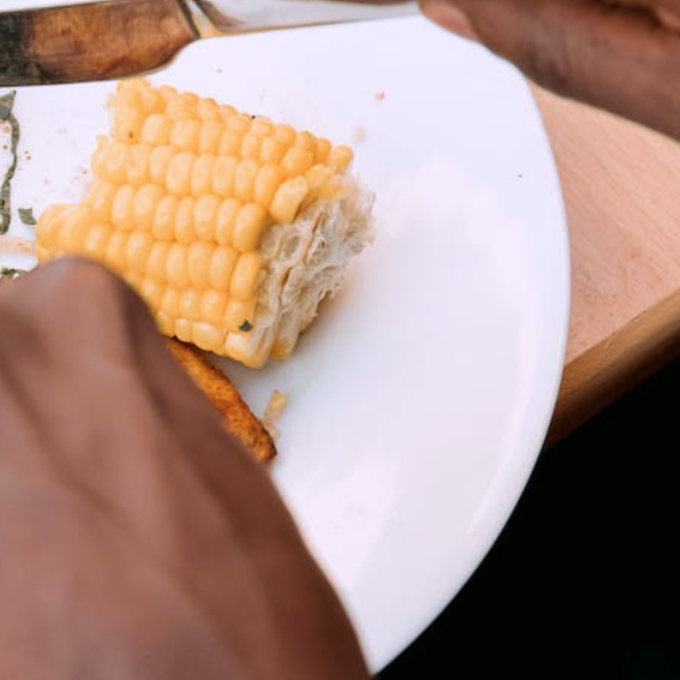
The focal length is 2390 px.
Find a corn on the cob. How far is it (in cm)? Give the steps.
Pixel: (215, 220)
Edges: (91, 170), (341, 272)
Apparent span = √((341 - 91)² + (272 - 170)²) = 270 px
Physical span ≈ 6.2 cm
Distance from the camera = focal length × physical span / apparent span = 2390 × 6.2 / 270 = 54.9 cm
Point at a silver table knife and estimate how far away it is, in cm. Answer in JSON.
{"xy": [1, 41], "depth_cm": 54.1}
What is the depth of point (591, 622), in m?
0.571
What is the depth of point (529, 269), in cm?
55.5
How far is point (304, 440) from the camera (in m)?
0.546
